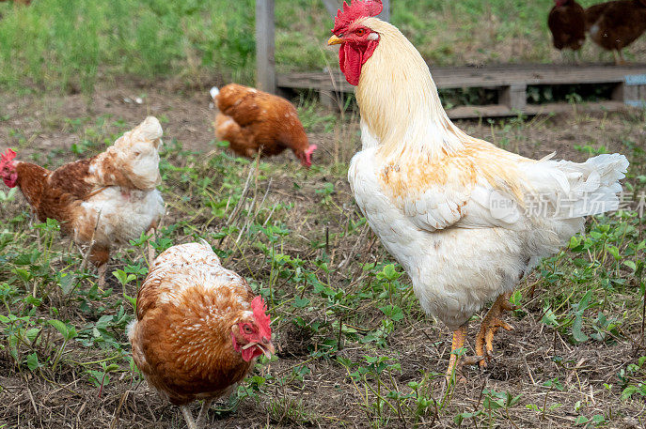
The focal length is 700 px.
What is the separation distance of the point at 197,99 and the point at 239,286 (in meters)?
5.71

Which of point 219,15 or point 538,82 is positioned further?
point 219,15

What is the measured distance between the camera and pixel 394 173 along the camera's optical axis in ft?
10.6

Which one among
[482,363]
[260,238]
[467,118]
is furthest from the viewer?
[467,118]

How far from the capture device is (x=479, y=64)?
9.05 m

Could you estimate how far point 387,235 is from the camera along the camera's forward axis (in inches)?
130

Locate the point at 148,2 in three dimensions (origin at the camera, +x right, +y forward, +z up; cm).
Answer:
(-230, 921, 280)

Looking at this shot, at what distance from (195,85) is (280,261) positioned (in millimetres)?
5203

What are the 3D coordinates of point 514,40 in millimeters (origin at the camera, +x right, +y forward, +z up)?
(2889, 10554, 2620)

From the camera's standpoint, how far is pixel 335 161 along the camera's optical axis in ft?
19.9

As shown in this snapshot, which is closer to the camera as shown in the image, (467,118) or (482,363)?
(482,363)

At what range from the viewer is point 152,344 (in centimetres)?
286

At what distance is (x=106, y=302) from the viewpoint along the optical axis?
4.15 m

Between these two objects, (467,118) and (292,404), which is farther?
(467,118)

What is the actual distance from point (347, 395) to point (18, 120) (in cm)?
565

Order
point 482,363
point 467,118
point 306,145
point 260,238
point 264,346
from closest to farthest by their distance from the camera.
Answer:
1. point 264,346
2. point 482,363
3. point 260,238
4. point 306,145
5. point 467,118

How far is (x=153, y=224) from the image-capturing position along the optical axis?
468 centimetres

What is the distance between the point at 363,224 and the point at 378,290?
26.8 inches

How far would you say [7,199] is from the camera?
463 centimetres

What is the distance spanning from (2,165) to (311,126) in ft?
11.3

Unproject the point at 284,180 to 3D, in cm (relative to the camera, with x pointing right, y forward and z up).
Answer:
(-33, 594, 29)

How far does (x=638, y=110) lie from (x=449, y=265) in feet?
18.6

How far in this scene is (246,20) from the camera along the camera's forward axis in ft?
28.7
